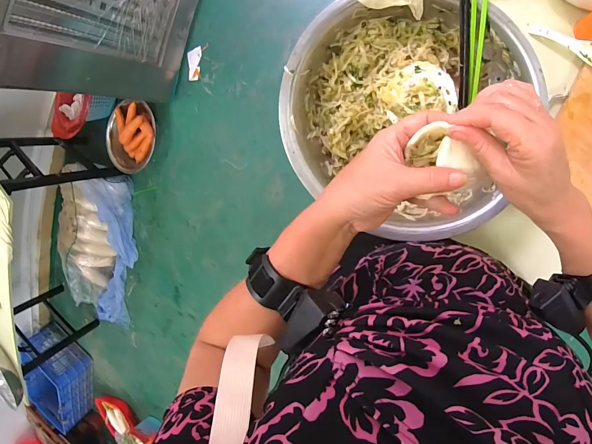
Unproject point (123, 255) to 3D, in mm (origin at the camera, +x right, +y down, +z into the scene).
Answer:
(-813, 160, 1543)

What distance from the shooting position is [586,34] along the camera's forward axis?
0.345 metres

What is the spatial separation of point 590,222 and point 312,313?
23.6 cm

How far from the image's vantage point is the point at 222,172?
1.367 metres

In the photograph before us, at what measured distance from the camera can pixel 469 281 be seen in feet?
1.043

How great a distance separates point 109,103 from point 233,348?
1.547 meters

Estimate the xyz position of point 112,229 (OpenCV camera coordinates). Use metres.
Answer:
(-0.825, 0.043, 1.459)

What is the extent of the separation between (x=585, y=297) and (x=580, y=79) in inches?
13.58

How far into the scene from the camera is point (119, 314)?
5.473 feet

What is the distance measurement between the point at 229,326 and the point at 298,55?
317mm

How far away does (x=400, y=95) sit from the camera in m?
0.418

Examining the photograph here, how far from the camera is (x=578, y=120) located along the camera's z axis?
15.20 inches

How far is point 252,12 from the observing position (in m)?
1.230

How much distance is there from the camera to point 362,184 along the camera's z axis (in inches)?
10.21

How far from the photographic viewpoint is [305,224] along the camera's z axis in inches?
11.25

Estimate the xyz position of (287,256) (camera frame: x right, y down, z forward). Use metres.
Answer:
(-0.008, 0.028, 0.298)

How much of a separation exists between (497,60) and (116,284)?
1.754 meters

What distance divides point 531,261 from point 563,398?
350 millimetres
